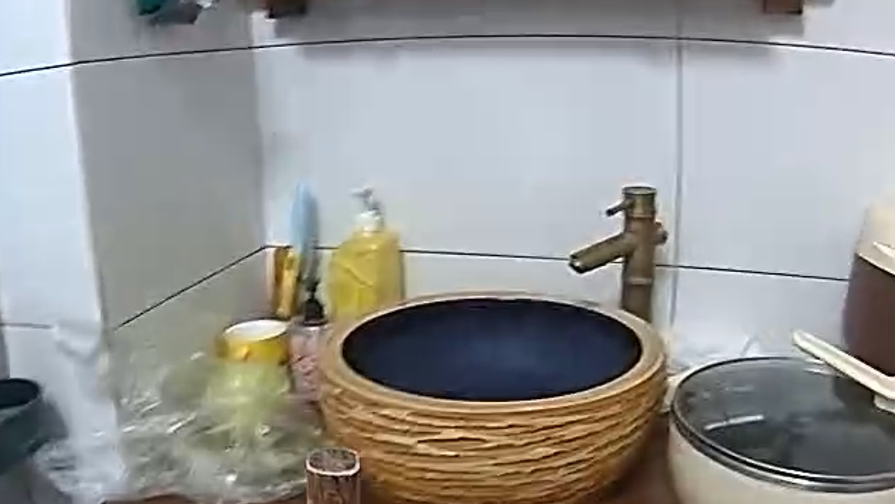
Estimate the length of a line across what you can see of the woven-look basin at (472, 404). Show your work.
Physical size ≈ 34.4 cm
Edges: (322, 404), (660, 404)
Size in the image = 660 - 322 = 338 px
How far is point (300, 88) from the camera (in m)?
1.195
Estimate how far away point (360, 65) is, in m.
1.152
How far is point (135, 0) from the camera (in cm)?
93.2
